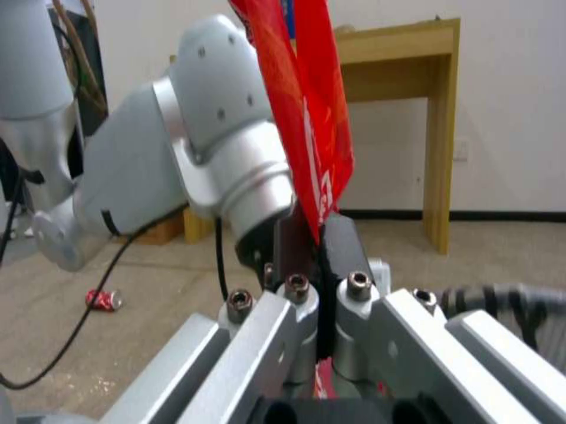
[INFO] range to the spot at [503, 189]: 66.8 in
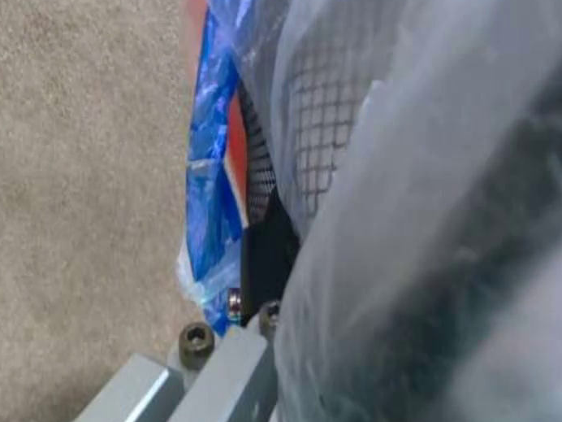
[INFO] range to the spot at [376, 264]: 2.4 in
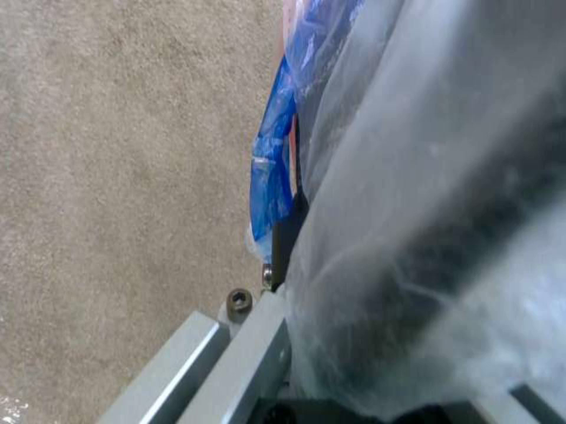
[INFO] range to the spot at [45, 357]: 11.1 in
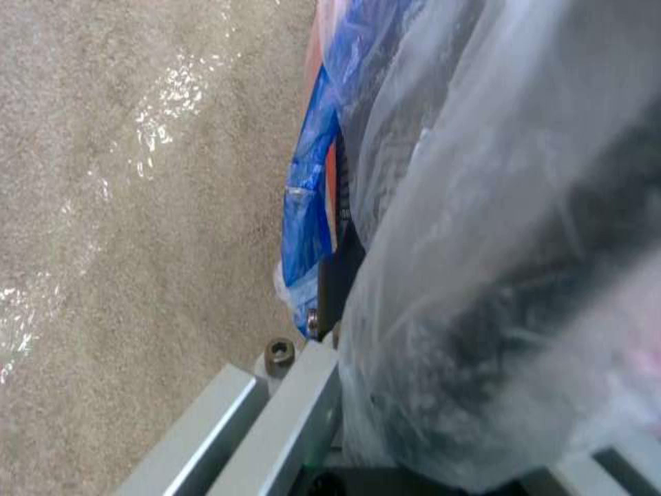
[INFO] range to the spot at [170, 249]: 12.3 in
